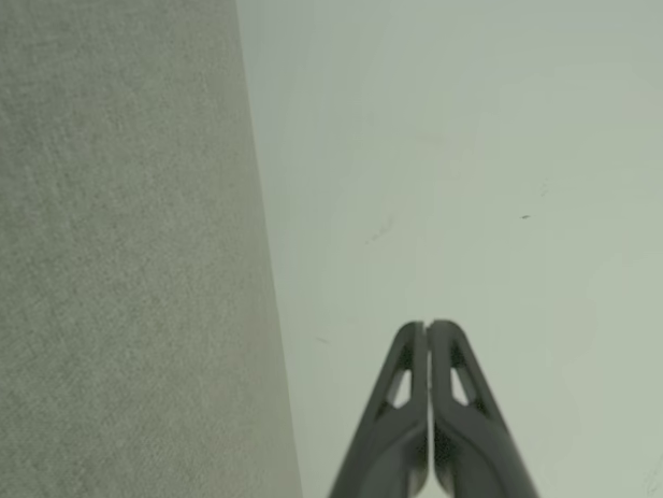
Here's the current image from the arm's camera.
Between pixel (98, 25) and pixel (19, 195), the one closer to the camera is pixel (19, 195).
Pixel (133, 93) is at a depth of 210 mm.
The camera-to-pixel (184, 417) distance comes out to 258 mm.
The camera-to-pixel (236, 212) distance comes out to 322 mm.
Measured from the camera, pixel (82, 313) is 185 mm away.
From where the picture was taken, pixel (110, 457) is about 201 mm away.
